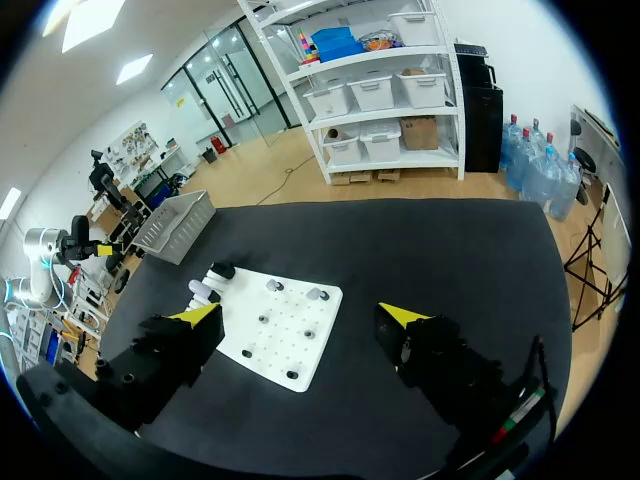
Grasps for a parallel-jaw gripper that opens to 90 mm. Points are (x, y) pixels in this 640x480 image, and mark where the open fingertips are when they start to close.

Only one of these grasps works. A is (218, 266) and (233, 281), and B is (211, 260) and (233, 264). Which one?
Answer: A

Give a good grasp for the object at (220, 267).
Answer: [[224, 286], [230, 260]]

